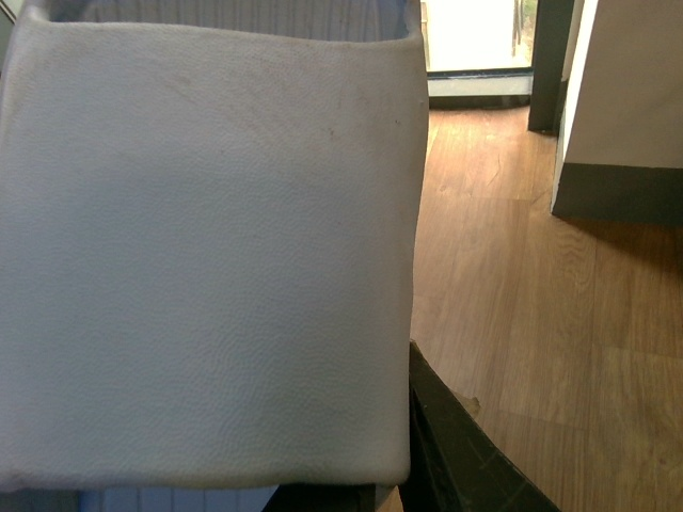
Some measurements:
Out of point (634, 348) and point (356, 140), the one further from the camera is point (634, 348).
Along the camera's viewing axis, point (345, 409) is 0.065 m out.
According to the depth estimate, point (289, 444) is 0.061 m from the camera.
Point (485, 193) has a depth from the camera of 0.754 m.
